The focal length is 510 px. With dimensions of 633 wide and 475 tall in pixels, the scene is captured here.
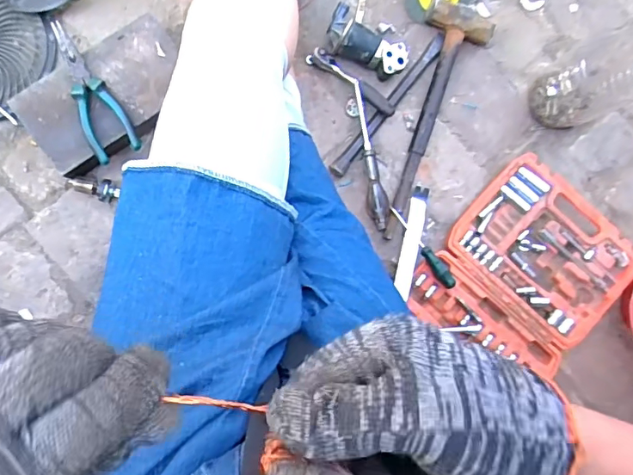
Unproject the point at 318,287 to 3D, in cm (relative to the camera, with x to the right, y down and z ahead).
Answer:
(0.2, 4.5, 45.2)

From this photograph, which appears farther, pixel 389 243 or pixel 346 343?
pixel 389 243

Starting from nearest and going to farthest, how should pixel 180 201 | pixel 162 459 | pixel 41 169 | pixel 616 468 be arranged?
pixel 616 468, pixel 162 459, pixel 180 201, pixel 41 169

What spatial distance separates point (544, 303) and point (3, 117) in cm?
80.2

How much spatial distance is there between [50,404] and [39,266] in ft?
2.002

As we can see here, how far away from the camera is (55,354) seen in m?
0.165

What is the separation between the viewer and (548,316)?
74.7cm

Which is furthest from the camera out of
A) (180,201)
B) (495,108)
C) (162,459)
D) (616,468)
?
(495,108)

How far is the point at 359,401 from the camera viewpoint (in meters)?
0.193

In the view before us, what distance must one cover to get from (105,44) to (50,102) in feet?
0.342

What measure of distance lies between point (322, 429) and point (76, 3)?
740 millimetres

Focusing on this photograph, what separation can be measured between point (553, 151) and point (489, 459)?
693 mm

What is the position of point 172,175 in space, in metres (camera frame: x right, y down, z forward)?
(-0.113, -0.048, 0.391)

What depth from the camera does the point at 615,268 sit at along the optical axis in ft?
2.429

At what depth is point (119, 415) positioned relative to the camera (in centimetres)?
17.1

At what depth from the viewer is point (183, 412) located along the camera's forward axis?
0.349 m

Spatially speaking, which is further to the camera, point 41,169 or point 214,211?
point 41,169

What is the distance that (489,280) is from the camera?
2.414 ft

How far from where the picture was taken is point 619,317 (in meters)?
0.757

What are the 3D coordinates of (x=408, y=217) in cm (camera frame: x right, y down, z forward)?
(13.3, -3.0, 74.4)

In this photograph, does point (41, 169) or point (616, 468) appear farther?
point (41, 169)

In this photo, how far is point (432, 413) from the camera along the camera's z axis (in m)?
0.188

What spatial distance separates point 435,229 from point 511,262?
11.8 centimetres
